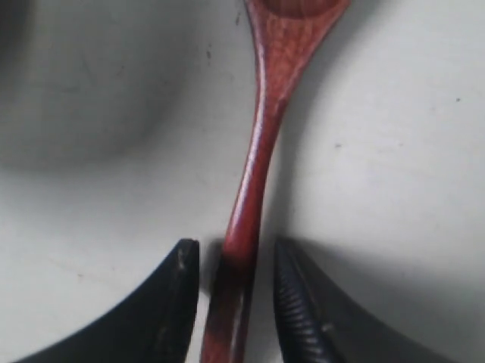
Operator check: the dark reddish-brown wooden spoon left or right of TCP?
right

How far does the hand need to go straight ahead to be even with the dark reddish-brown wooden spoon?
around 0.3 inches

